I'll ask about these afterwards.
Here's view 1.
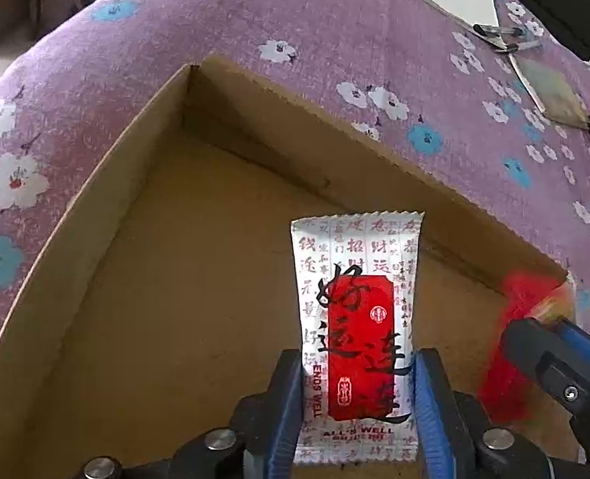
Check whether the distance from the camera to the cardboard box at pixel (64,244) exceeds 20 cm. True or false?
False
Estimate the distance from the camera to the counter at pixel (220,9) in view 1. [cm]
20.3 cm
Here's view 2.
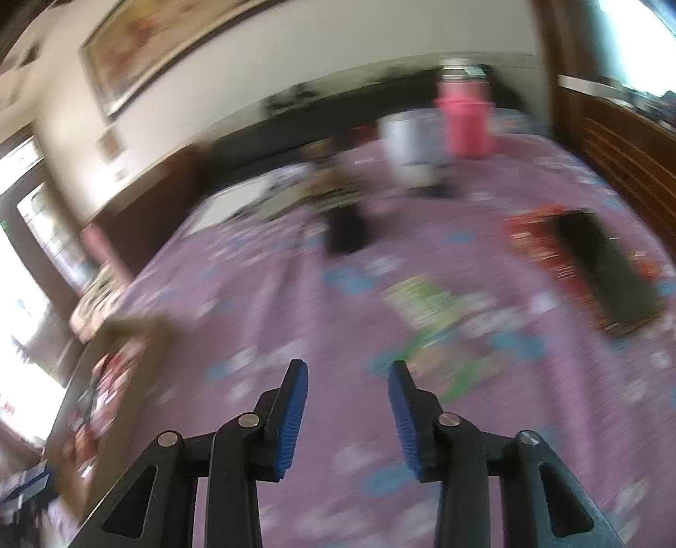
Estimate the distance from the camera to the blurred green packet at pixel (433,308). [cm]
22.5 cm
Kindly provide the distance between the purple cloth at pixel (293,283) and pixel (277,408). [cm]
22.7 cm
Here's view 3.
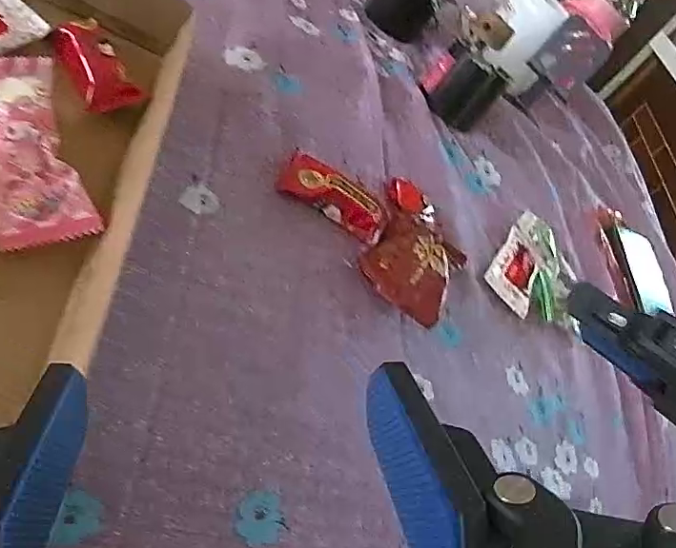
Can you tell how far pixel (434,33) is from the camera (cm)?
55.8 cm
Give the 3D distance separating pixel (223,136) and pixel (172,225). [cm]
7.3 cm
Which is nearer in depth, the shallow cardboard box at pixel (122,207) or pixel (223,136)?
The shallow cardboard box at pixel (122,207)
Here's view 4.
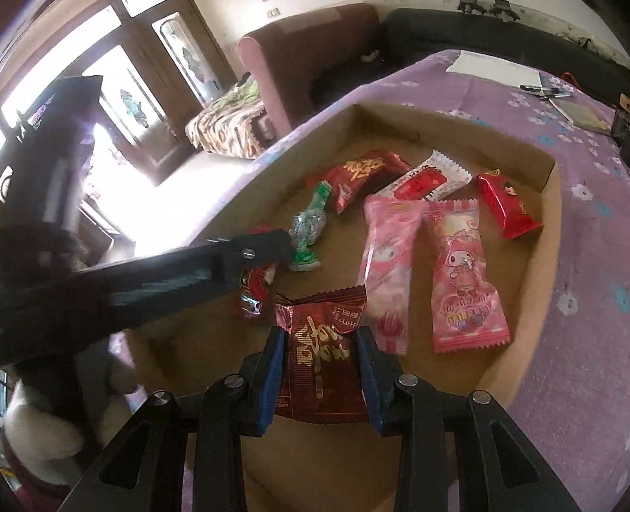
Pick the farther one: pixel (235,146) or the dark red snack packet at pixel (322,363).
Pixel (235,146)
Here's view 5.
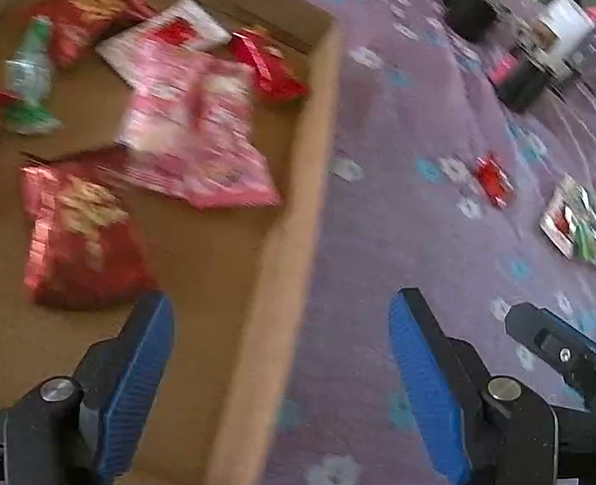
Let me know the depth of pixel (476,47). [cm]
48.1 cm
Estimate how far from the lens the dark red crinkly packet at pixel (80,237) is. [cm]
16.8 cm
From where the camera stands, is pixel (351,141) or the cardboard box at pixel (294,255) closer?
The cardboard box at pixel (294,255)
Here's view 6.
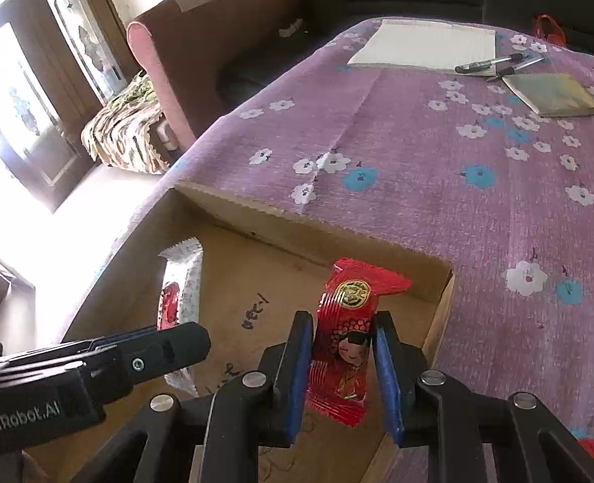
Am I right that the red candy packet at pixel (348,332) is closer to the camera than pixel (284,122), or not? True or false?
True
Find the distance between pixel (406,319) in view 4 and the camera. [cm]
11.9 cm
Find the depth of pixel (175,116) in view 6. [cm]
118.7 cm
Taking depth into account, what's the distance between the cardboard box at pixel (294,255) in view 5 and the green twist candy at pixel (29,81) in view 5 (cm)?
15.1 cm
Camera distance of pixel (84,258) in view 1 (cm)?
11.8 cm
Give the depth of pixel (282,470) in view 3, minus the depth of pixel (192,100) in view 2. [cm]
-124.2 cm
